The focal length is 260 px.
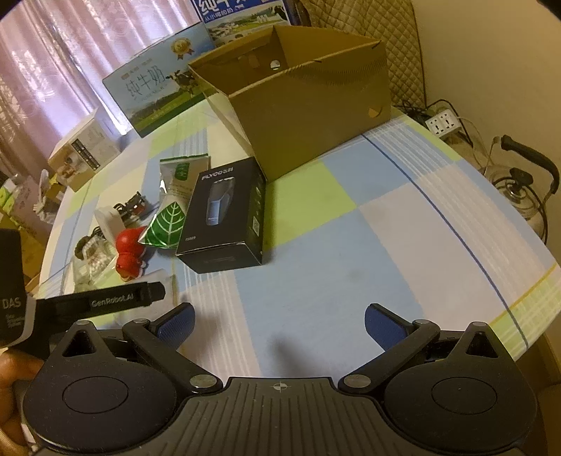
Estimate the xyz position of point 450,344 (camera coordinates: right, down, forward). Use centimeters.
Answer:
(6.0, 3.5, 7.2)

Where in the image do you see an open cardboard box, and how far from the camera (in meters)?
[302,91], 0.256 meters

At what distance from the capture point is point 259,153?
0.29 metres

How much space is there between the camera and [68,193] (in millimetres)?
585

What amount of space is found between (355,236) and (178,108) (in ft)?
1.86

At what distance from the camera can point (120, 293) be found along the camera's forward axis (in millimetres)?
172

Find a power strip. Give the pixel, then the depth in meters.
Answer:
(444, 123), 0.642 meters

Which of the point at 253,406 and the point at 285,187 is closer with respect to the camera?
the point at 253,406

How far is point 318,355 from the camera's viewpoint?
0.20 metres

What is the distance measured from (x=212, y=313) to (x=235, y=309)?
26 mm

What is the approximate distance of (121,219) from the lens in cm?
37.4

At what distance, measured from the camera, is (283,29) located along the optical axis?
41.0cm

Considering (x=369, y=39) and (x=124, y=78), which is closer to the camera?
(x=369, y=39)

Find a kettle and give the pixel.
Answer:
[522, 182]

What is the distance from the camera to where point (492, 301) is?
0.17 m

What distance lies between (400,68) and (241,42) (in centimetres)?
58.0

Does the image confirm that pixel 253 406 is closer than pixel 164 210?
Yes

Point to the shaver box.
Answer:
[224,214]

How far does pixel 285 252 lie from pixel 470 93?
32.71 inches

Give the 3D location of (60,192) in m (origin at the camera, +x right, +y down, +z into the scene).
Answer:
(-1.012, -0.233, 0.882)

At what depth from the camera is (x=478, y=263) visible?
7.59 inches
